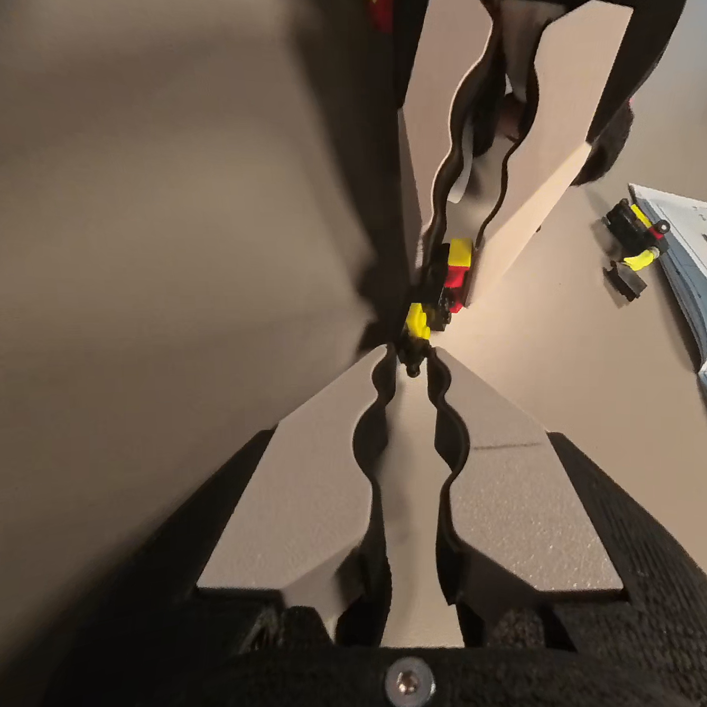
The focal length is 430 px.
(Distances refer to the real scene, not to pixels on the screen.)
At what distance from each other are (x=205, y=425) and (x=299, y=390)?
30mm

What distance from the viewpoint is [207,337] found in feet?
0.466

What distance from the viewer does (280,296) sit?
155mm

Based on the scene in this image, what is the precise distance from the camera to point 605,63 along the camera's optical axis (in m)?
0.132

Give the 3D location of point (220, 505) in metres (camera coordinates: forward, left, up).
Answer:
(0.080, 0.024, -0.029)

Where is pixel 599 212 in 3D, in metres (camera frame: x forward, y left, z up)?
(0.246, -0.149, 0.084)

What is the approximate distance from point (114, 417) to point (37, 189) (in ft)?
0.234

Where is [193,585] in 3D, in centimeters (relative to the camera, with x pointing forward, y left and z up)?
(6.6, 2.4, -3.6)

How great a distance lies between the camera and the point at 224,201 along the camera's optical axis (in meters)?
0.162

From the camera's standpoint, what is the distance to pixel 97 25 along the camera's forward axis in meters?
0.170

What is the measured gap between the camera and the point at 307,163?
0.181m

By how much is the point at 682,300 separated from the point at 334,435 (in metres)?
0.252

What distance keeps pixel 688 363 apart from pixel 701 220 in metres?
0.124

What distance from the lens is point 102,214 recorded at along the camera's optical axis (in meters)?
0.146

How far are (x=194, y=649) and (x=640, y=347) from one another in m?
0.243

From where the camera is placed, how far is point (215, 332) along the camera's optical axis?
5.64 inches

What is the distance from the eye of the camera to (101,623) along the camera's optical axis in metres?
0.063
